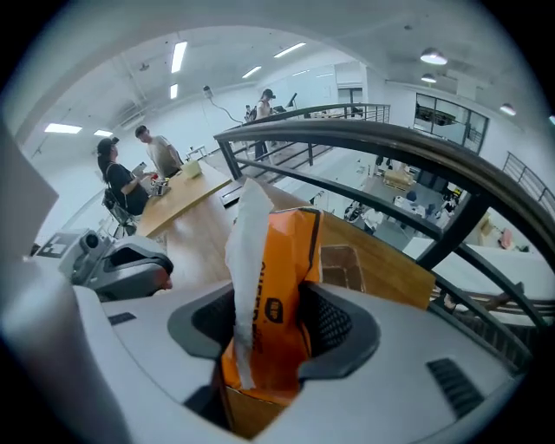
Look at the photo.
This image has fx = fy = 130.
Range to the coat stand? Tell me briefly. This photo doesn't show any coat stand.
At which pixel can you see the brown open holder, and how far away, in centimeters? (341, 265), 30.2 cm
Is it the case that the surface at (368, 239) lies farther from the camera than the surface at (207, 225)? no
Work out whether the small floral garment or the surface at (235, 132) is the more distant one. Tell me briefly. I can't spot any small floral garment.
